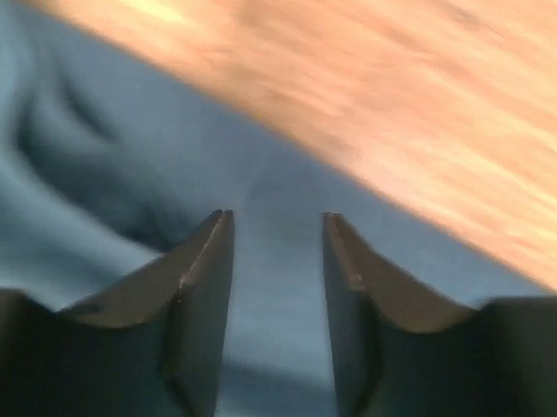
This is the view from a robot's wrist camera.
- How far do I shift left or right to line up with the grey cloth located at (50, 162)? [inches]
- Left by 2.9 inches.
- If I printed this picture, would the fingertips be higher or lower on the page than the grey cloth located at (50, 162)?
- Lower.
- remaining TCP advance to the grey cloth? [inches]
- 0.8 inches.
